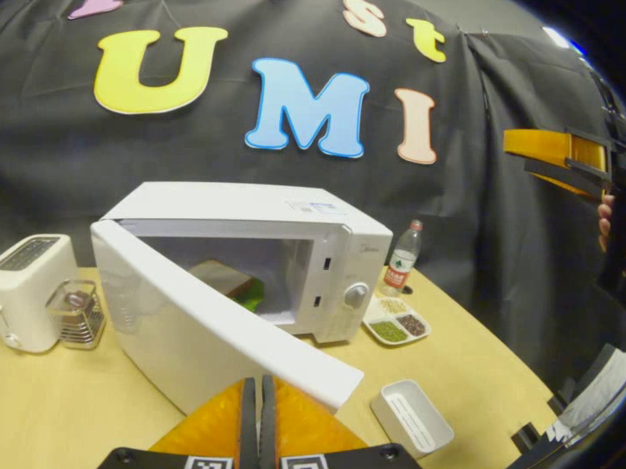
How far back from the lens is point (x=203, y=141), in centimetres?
61.8 centimetres

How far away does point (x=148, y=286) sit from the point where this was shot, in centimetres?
19.3 centimetres

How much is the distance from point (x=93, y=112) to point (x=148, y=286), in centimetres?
61.0 centimetres

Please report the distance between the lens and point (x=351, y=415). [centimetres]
33.5 centimetres

